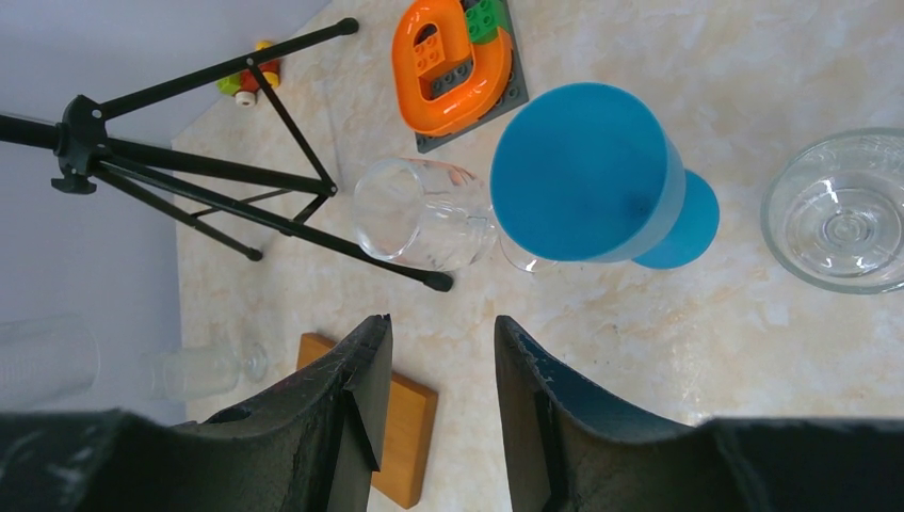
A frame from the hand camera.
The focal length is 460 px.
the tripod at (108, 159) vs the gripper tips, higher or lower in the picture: Higher
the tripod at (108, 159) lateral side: Left
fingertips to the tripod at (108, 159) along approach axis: 8.1 in
